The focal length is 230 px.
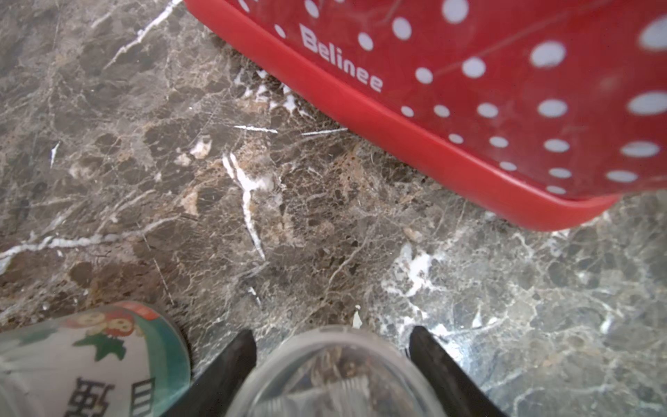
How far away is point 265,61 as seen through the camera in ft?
0.457

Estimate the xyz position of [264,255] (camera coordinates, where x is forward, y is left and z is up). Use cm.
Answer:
(14.9, 4.3, -2.9)

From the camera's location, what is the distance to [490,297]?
0.450 ft

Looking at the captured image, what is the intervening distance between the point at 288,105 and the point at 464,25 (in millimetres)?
120

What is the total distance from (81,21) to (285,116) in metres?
0.179

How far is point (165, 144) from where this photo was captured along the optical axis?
6.36 inches

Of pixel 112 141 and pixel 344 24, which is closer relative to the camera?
pixel 344 24

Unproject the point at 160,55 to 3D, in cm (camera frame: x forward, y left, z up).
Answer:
(17.0, 12.5, 10.3)

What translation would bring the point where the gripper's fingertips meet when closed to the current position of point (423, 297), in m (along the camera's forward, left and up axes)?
(0.044, -0.054, 0.000)

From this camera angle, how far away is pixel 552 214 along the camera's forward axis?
0.357 ft

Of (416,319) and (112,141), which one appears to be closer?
(416,319)

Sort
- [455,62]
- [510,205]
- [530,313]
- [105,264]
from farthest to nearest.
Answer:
[105,264]
[530,313]
[510,205]
[455,62]

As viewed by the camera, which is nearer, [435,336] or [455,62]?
[455,62]

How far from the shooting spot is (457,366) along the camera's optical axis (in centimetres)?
7.2

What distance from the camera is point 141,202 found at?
15.8 centimetres

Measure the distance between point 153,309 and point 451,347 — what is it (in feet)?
0.597

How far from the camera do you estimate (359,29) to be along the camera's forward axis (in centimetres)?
8.2

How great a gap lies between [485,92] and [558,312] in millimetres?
136

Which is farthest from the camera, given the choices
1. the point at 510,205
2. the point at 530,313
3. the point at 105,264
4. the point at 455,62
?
the point at 105,264

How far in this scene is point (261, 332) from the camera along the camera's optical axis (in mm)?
144

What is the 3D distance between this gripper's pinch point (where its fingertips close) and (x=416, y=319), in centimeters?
6.7

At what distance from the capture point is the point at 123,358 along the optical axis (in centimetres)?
11.0

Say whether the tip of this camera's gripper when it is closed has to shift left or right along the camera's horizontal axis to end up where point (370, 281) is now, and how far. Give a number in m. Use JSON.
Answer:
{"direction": "right", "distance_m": 0.023}

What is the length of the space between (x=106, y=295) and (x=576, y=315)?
289 millimetres

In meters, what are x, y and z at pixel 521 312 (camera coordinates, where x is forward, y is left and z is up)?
(0.135, -0.110, -0.057)

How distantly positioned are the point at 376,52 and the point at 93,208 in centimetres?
20.2

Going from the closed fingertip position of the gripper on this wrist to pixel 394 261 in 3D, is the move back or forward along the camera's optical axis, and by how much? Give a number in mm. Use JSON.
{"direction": "forward", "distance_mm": 48}
